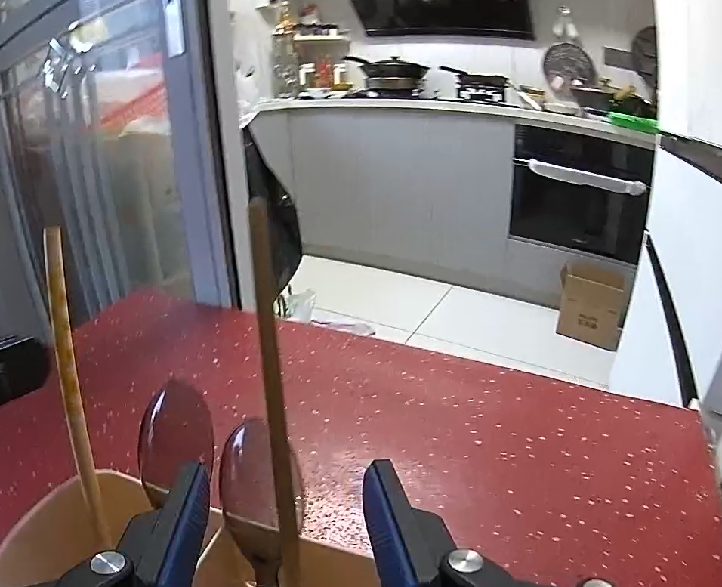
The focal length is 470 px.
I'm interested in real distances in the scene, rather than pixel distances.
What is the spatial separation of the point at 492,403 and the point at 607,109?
165.4 centimetres

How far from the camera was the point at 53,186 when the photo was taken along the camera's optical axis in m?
0.842

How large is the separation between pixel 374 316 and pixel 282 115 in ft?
3.551

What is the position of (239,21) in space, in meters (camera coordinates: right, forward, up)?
(-0.551, 2.042, 1.421)

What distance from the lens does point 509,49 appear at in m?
1.978

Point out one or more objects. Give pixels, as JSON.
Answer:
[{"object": "plain brown chopstick", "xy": [274, 387]}]

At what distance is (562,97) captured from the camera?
6.337 feet

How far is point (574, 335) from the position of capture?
162.0 cm

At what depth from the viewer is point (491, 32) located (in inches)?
77.72

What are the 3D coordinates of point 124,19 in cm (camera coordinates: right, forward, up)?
(-30.7, 51.5, 40.6)

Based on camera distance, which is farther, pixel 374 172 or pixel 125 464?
pixel 374 172

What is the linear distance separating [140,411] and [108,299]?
0.510m

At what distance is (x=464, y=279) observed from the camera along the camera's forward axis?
2.016 meters

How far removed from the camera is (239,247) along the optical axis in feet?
2.015

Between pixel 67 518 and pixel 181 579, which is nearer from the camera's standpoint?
pixel 181 579

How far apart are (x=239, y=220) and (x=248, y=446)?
50.1 centimetres

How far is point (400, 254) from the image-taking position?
2.120m

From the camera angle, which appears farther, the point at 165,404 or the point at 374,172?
the point at 374,172
